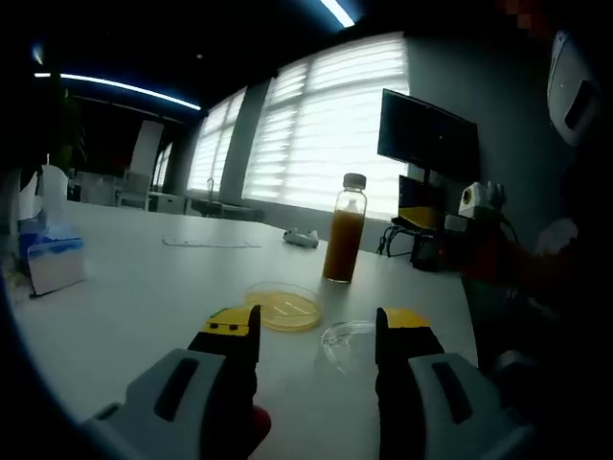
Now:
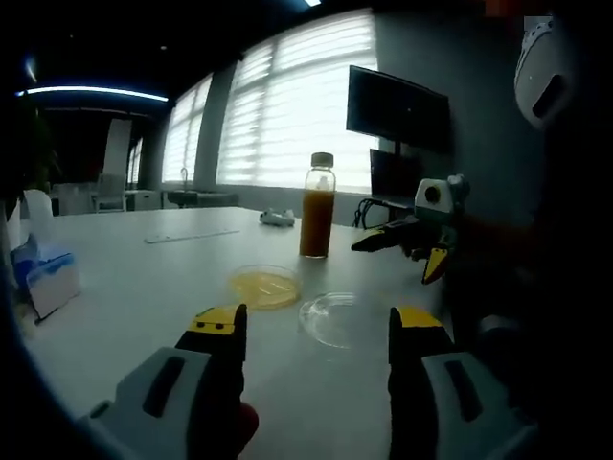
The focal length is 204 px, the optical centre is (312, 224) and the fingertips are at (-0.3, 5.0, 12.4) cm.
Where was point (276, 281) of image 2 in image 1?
[296, 301]
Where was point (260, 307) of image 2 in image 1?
[277, 328]
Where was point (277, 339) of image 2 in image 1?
[293, 364]
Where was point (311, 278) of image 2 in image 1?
[334, 304]
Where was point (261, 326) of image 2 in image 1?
[278, 347]
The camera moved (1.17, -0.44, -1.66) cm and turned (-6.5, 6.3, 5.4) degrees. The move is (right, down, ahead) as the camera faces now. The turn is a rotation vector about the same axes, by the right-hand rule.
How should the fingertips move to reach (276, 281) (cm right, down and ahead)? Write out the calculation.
Match in image 1: (296, 301)
Lens distortion: small
Corrected for the turn = (296, 301) rotated by (6.5, -6.3, -5.4) degrees = (280, 279)
Parallax in x = 280 - 276 = 4 px, too small to triangulate
Estimated depth ≈ 29.5 cm
Right of the camera ≈ -5.4 cm
Down from the camera ≈ 8.6 cm
From the fingertips = (right, down, depth) - fingertips = (-5.4, 8.6, 29.5) - (-0.3, 5.0, 12.4) = (-5.1, 3.6, 17.1) cm
Between the fingers? no
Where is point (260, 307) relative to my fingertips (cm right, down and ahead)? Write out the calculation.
Match in image 1: (277, 328)
Lens distortion: small
Corrected for the turn = (277, 328) rotated by (6.5, -6.3, -5.4) degrees = (264, 306)
Parallax in x = 264 - 260 = 4 px, too small to triangulate
Estimated depth ≈ 22.8 cm
Right of the camera ≈ -6.4 cm
Down from the camera ≈ 10.1 cm
From the fingertips = (right, down, depth) - fingertips = (-6.4, 10.1, 22.8) - (-0.3, 5.0, 12.4) = (-6.1, 5.1, 10.4) cm
Between the fingers? no
